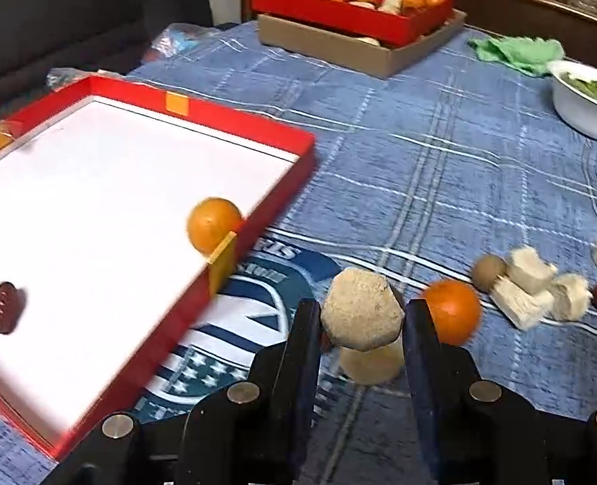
- For my depth test, please say which of the black sofa at (13, 45) and the cardboard box at (351, 48) is the farther object.
[1] the black sofa [2] the cardboard box
- [1] the black sofa
- which is deeper the pale sugarcane chunk at (361, 309) or point (115, 280)
[1] point (115, 280) [2] the pale sugarcane chunk at (361, 309)
- [1] point (115, 280)
- Can you tell how far the green cloth at (513, 52) is from the camera?
[1] 23.2 cm [2] 15.7 cm [3] 50.3 cm [4] 34.1 cm
- [3] 50.3 cm
- Looking at this photo, what's the depth of the brown fruit at (489, 271)?
[1] 37.2 cm [2] 65.3 cm [3] 21.2 cm [4] 12.1 cm
- [3] 21.2 cm
- Point (168, 20) or point (125, 408): which one is farther away from the camera?
[1] point (125, 408) [2] point (168, 20)
- [2] point (168, 20)
